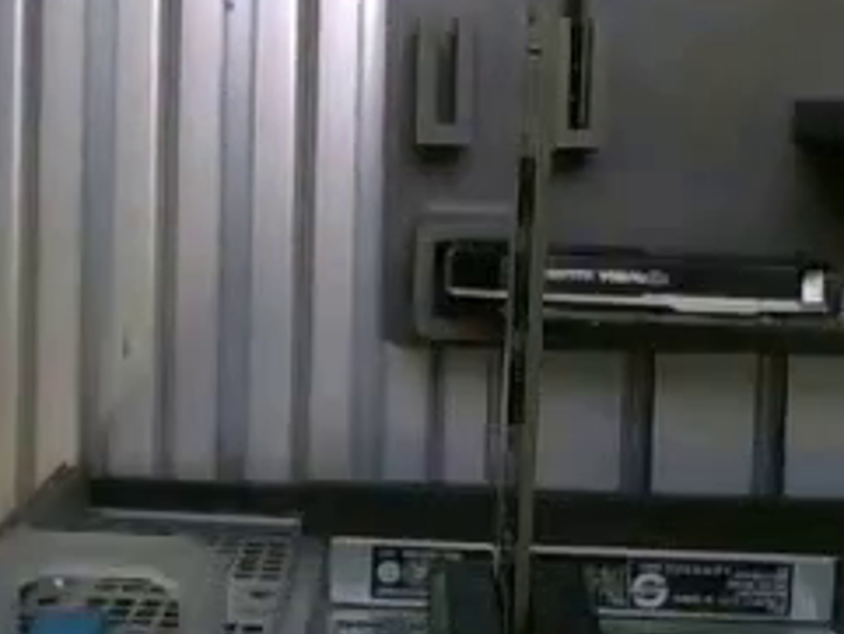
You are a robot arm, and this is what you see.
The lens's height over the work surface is 40.1 centimeters.
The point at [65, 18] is 0.0 centimeters above the work surface.
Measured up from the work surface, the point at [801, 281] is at 7.7 centimeters.
